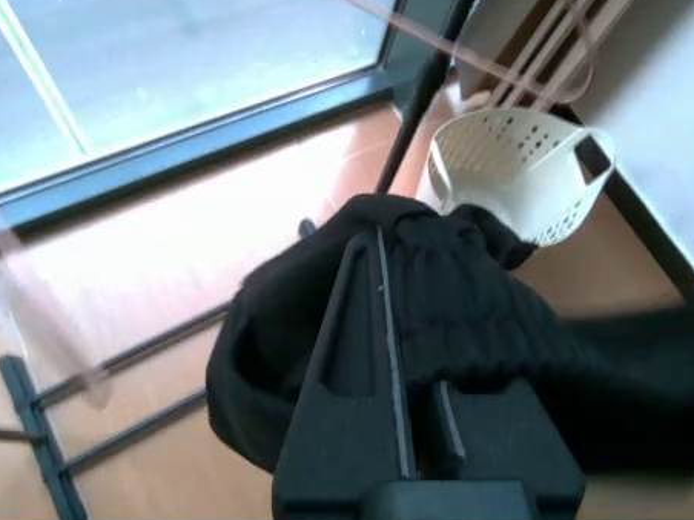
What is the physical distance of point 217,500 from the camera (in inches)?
43.01

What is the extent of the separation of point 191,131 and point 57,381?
0.720 metres

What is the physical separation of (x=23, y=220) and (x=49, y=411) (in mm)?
472

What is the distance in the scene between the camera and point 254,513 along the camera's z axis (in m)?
1.092

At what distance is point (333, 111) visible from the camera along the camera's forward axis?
5.001ft

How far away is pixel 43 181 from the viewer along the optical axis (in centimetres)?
127.6

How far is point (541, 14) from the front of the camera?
46.87 inches

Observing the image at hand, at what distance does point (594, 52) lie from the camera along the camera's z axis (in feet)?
4.088

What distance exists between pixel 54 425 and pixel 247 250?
59.4 centimetres

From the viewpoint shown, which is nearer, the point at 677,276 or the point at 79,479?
the point at 79,479

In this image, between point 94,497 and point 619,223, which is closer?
point 94,497

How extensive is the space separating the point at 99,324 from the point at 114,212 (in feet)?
0.996

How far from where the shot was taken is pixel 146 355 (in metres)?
1.194

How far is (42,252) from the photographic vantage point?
1.254m

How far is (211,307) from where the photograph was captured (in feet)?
4.137

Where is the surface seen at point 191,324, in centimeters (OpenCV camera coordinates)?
(-38.4, 15.9, 123.4)

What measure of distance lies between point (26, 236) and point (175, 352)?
485mm

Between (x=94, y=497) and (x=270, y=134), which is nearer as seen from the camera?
(x=94, y=497)

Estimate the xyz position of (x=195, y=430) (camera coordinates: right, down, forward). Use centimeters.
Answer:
(-34.7, 39.1, 114.5)

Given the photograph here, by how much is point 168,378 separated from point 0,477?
0.378m

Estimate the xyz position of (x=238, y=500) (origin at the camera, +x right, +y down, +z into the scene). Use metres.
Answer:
(-0.240, 0.535, 1.099)
